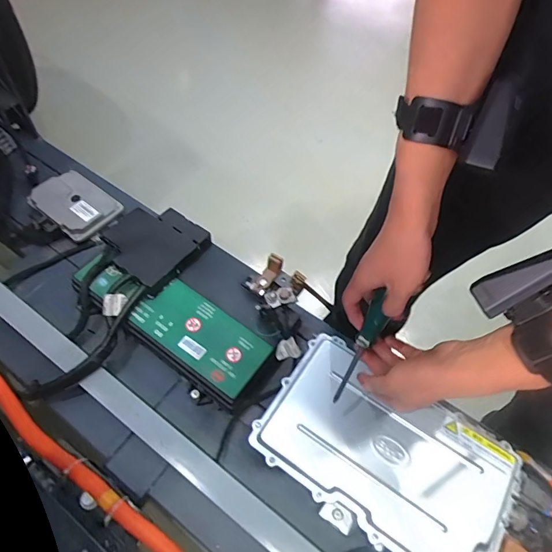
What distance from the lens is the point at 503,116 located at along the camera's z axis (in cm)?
33.3

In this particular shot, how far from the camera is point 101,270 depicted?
70.5 cm

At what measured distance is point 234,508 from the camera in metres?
0.591

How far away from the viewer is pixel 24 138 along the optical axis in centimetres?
91.7

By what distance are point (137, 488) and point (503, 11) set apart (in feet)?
2.271

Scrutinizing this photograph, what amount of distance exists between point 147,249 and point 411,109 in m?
0.481

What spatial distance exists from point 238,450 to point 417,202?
447 mm

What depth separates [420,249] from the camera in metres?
0.385

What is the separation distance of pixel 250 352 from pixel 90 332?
0.933 ft

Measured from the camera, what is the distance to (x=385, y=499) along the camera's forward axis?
21.06 inches

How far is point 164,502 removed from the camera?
60.8cm

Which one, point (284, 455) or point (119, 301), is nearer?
point (284, 455)

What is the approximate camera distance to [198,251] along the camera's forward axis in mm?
731

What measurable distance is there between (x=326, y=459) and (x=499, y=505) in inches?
8.94

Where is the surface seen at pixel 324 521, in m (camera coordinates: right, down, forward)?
(0.067, 0.339, 0.584)

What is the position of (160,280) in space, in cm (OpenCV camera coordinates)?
(-18.5, 0.7, 67.8)

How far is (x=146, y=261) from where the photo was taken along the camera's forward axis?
2.246 ft

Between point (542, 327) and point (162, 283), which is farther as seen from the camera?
point (162, 283)

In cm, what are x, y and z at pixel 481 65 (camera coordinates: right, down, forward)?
(16.8, -17.2, 34.5)

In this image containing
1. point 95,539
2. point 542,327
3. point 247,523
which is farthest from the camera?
point 247,523

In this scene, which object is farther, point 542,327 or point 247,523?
point 247,523

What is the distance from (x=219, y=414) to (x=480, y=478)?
37.4 centimetres

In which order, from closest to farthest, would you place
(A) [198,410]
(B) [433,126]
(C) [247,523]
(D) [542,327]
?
(D) [542,327] < (B) [433,126] < (C) [247,523] < (A) [198,410]
